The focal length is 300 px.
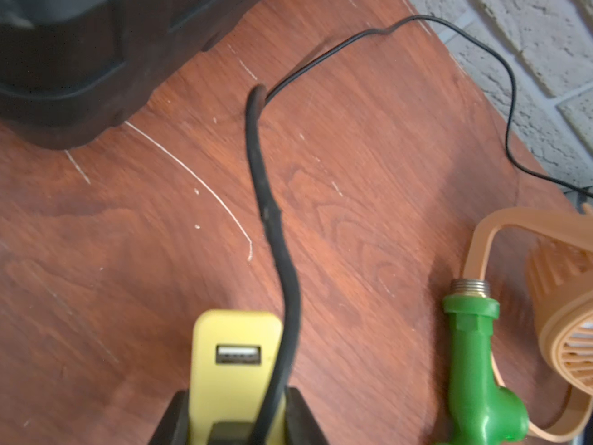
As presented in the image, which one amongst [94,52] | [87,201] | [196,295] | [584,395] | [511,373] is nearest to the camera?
[94,52]

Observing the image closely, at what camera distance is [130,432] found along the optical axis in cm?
10.7

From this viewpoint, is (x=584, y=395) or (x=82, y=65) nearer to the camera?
(x=82, y=65)

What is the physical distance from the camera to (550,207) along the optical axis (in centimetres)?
34.5

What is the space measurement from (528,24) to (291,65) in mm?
268

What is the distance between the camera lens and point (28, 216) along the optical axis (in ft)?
0.322

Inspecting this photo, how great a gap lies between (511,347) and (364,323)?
14.3 centimetres

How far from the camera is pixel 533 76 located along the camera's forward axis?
356 mm

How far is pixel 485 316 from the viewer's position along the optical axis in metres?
0.208

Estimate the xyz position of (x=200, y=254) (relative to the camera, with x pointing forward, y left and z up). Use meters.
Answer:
(0.135, 0.045, -0.014)

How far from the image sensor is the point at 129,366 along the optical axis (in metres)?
0.111

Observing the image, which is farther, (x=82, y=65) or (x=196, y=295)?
(x=196, y=295)

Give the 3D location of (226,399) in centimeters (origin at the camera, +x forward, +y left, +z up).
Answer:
(7.5, 1.8, -4.1)

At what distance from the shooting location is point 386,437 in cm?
18.0

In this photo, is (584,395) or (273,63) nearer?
(273,63)

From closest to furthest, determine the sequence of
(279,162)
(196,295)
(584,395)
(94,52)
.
(94,52) < (196,295) < (279,162) < (584,395)

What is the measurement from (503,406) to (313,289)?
132 mm

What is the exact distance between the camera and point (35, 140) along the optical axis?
0.295 ft

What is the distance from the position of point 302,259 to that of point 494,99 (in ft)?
1.046

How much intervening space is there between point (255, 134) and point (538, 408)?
281 millimetres

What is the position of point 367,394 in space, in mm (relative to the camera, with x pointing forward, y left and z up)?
(179, -37, -89)

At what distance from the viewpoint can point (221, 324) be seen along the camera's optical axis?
0.268 ft

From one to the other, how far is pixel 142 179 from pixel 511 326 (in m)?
0.283
